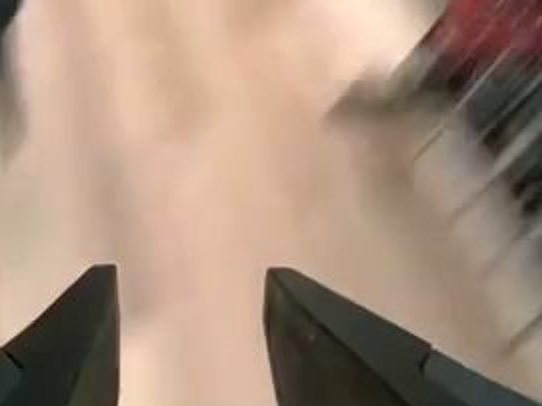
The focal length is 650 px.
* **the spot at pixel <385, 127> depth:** 49.8 centimetres
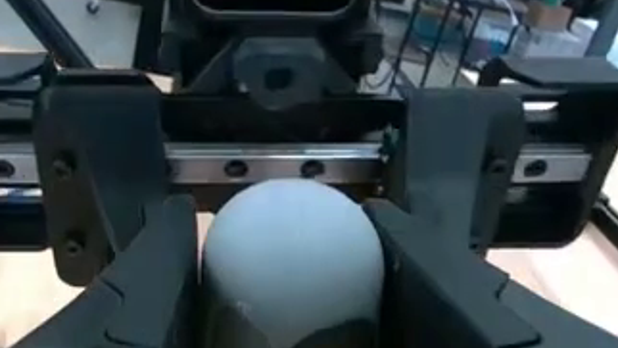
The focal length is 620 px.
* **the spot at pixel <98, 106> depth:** 13.7 centimetres
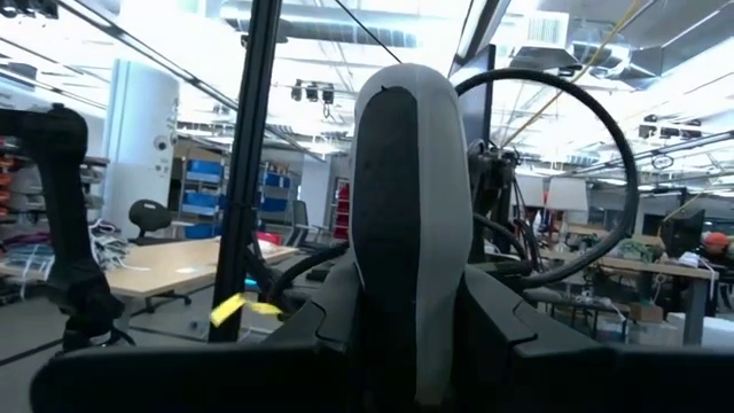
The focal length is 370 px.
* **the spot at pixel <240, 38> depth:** 383.6 centimetres
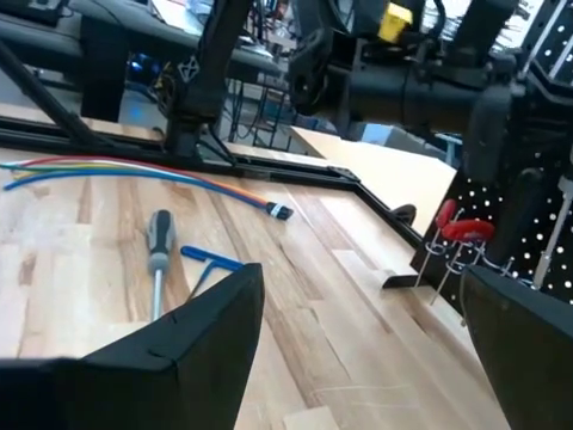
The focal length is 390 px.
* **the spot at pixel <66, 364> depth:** 3.9 centimetres
